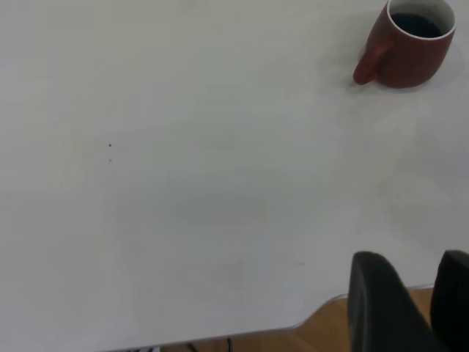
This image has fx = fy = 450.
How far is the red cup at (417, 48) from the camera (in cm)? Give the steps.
Real size ≈ 8.9 cm
Opposite edges: (371, 29), (443, 59)
Apparent size = √((443 − 371)² + (59 − 29)²) = 78 px
Depth = focal length × real size / apparent size = 450 × 8.9 / 78 = 51.3 cm
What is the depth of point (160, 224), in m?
0.488
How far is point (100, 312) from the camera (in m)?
0.448
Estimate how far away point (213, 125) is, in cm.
54.4
